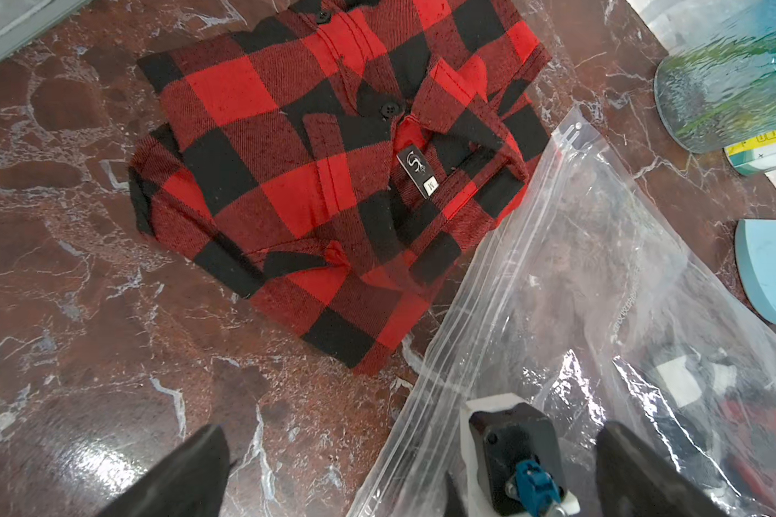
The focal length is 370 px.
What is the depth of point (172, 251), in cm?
23.5
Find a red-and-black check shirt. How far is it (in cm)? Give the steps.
Location: (272, 186)
Edge pixels: (231, 32), (479, 240)
Apparent span = sqrt((479 - 231)^2 + (240 - 32)^2) = 324 px
Physical span ≈ 21.7 cm
Depth = focal length * physical span / apparent span = 370 * 21.7 / 324 = 24.8 cm
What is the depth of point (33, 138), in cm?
21.5
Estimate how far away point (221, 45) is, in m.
0.23
